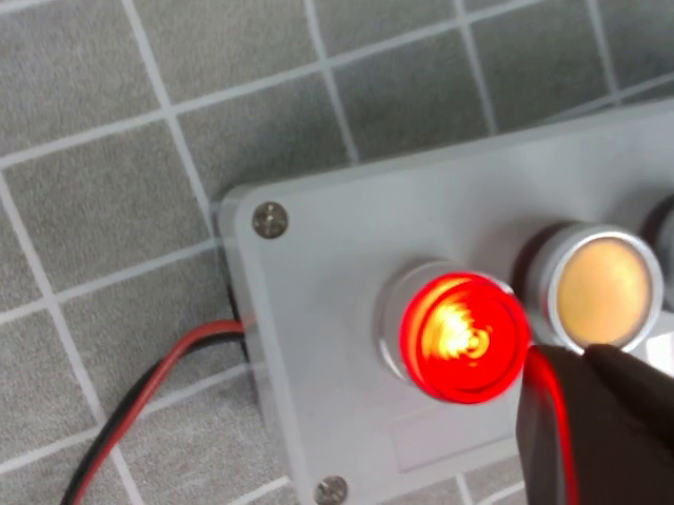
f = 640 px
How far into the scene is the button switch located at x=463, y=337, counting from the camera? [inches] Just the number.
4.6
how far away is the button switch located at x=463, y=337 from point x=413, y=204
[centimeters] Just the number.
2.9
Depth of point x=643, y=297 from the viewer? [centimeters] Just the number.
13.1
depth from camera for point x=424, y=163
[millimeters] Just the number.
129
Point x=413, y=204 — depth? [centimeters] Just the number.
12.8
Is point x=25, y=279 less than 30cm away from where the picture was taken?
yes
